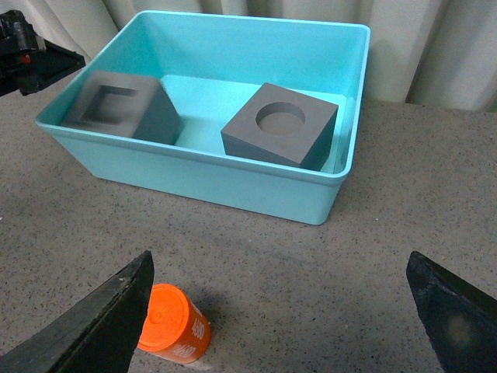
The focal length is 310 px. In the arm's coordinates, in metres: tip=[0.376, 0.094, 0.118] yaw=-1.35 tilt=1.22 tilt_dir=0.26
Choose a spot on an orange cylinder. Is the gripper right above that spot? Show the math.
Orange cylinder: at (173, 334)
Spot straight below the gripper: (284, 372)
Offset right in the image ≈ -0.072 m
Offset up in the image ≈ 0.010 m
Image right, in the arm's axes = (cos(yaw), sin(yaw)) = (cos(-1.35), sin(-1.35)) = (0.219, -0.976)
Image up, in the arm's axes = (-sin(yaw), cos(yaw)) = (0.976, 0.219)
Move = offset right · image right + offset up · image up = -0.072 · (0.219, -0.976) + 0.010 · (0.976, 0.219) = (-0.006, 0.072) m
New position = tip + move = (0.376, 0.094) + (-0.006, 0.072) = (0.370, 0.166) m
Distance to move = √((-0.006)² + 0.072²) = 0.072 m
Lined up (within 0.02 m)? 0.072 ≥ 0.02, so no
